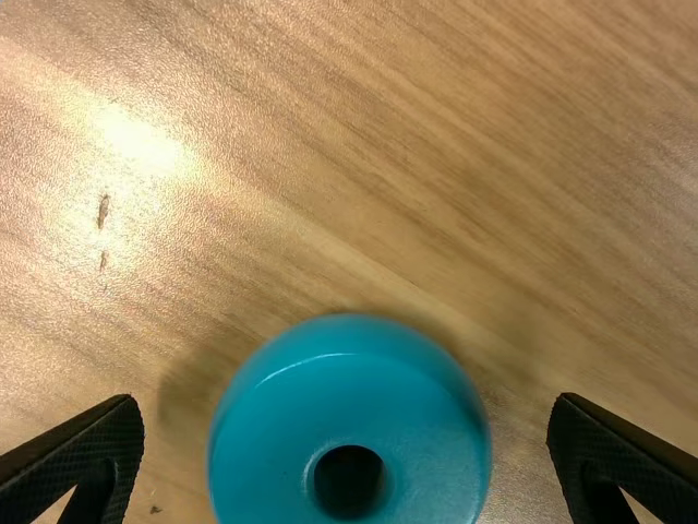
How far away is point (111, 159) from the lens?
93mm

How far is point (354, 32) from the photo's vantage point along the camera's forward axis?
8.9 cm

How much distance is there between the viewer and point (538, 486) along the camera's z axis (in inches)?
4.27

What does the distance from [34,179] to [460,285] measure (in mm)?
100

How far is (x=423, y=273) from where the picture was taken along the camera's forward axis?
98mm

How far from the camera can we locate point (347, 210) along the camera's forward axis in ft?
0.313

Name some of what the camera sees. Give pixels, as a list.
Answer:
- light blue ring [256, 460]

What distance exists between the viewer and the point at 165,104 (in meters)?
0.091

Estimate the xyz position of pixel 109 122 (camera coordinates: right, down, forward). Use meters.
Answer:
(-0.051, -0.031, 0.092)

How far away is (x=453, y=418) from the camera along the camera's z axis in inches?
3.24

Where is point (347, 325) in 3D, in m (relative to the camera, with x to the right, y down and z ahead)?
(0.001, 0.013, 0.089)

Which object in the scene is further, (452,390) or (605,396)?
(605,396)

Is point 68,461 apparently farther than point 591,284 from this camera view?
No

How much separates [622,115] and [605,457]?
0.232 feet

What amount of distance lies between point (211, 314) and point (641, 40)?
112mm

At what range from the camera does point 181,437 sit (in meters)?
0.106

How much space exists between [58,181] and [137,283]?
2.8cm
